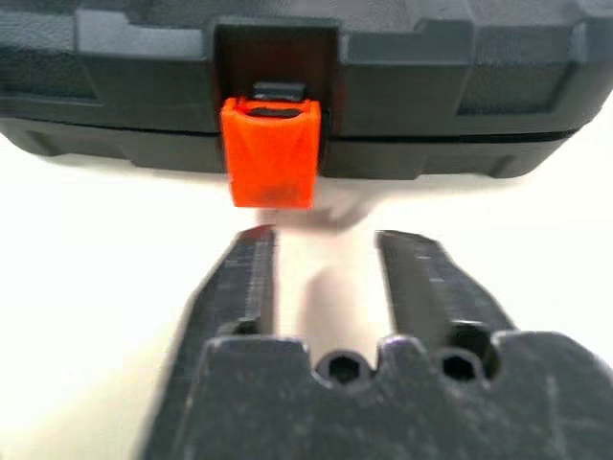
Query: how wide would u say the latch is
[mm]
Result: Something like 28 mm.
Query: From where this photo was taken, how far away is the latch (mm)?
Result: 109 mm.
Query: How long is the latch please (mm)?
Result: About 40 mm, I think.
